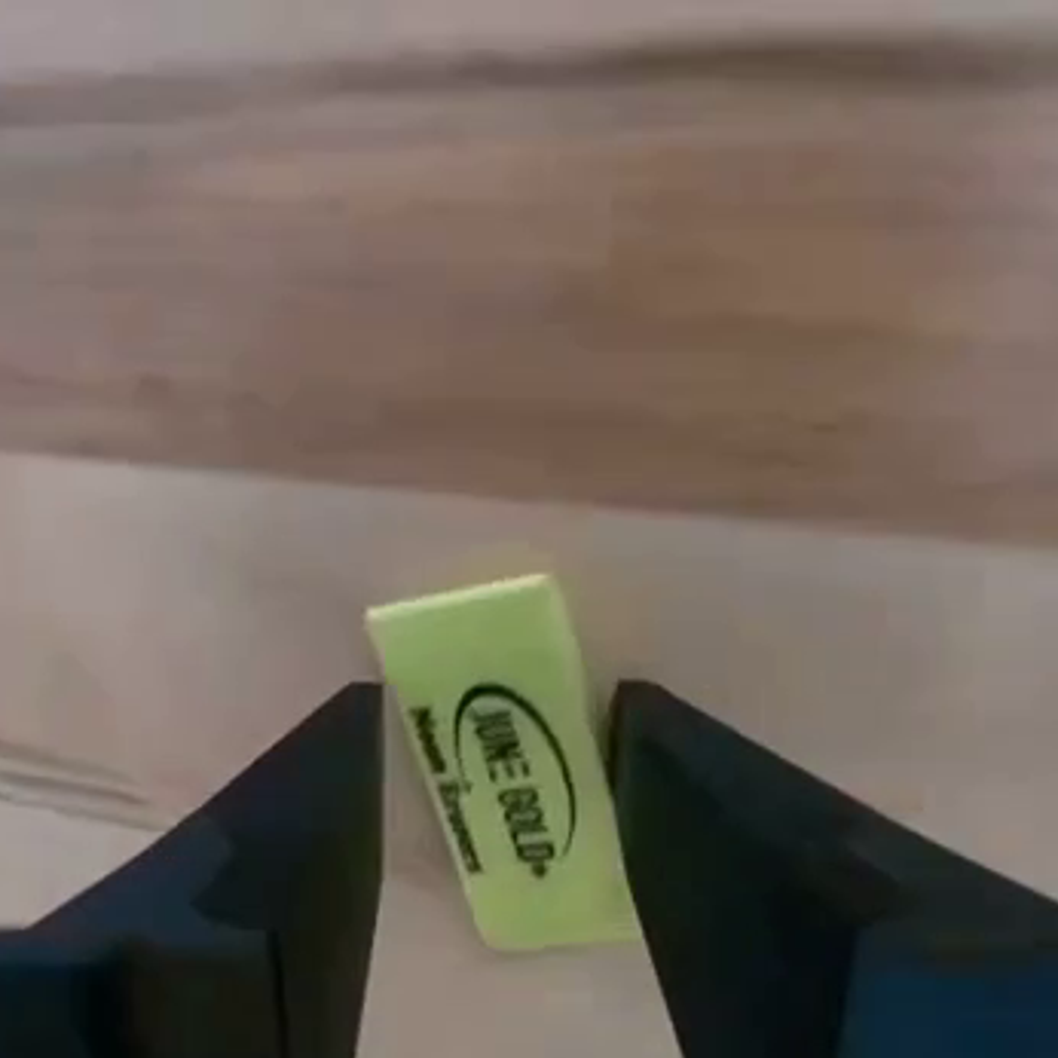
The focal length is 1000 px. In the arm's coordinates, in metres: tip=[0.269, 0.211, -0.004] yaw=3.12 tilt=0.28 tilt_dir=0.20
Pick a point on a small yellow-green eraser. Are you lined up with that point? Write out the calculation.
Small yellow-green eraser: pixel (487, 750)
Where the gripper would land: (513, 720)
Error right in the picture ≈ -0.003 m
Error up in the picture ≈ -0.004 m
Picture right, in the arm's axes = (cos(yaw), sin(yaw)) = (cos(3.12), sin(3.12)) = (-1.000, 0.022)
Picture up, in the arm's axes = (-sin(yaw), cos(yaw)) = (-0.022, -1.000)
Move = error right · picture right + error up · picture up = -0.003 · (-1.000, 0.022) + (-0.004) · (-0.022, -1.000) = (0.003, 0.004) m
Target = tip + move = (0.269, 0.211) + (0.003, 0.004) = (0.272, 0.215) m
Distance to move = √(0.003² + 0.004²) = 0.005 m
Lined up (within 0.02 m)? 0.005 < 0.02, so yes
